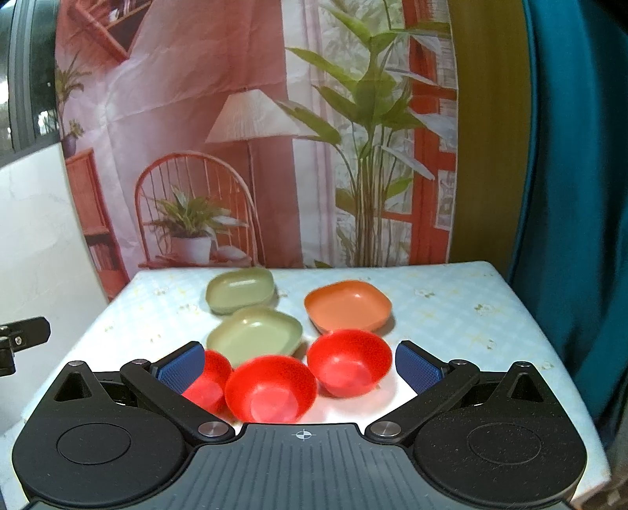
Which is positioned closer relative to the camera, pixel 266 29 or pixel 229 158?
pixel 266 29

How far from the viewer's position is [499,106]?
50.8 cm

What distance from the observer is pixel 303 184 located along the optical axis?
0.689 m

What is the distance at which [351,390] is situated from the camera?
358 mm

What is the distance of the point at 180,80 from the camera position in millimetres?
585

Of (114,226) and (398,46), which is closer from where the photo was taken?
(398,46)

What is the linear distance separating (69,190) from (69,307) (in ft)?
1.654

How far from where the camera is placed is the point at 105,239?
2.885ft

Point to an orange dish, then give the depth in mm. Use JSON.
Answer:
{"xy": [347, 304], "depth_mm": 559}

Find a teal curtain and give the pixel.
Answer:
[569, 196]

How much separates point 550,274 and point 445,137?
376 mm

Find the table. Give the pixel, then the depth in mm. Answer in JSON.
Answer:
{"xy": [451, 306], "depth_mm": 523}

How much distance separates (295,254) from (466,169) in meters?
0.499

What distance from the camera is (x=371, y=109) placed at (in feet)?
1.853

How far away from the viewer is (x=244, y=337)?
1.642 ft

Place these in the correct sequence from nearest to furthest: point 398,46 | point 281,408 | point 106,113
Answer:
1. point 281,408
2. point 398,46
3. point 106,113

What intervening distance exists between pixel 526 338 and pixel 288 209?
2.009 ft

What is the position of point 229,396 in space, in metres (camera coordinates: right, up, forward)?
(-0.091, -0.157, 0.346)

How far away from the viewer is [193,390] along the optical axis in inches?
15.85

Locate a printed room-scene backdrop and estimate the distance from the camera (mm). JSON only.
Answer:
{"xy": [251, 157], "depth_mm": 671}

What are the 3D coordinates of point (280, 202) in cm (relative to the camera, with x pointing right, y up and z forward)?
(-5.2, 18.0, 72.3)
